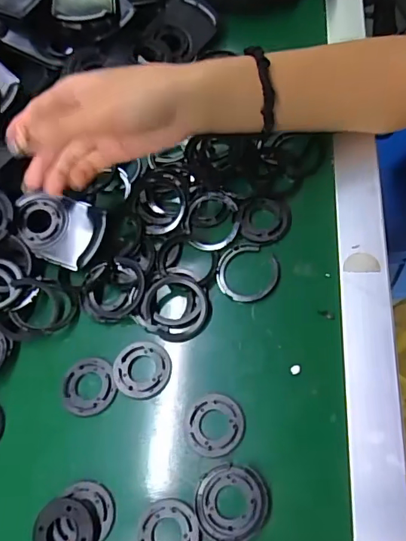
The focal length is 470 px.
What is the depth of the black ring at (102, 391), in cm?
36.4
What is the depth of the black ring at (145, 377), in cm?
36.6
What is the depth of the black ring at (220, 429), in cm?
34.5
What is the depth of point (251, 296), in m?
0.389
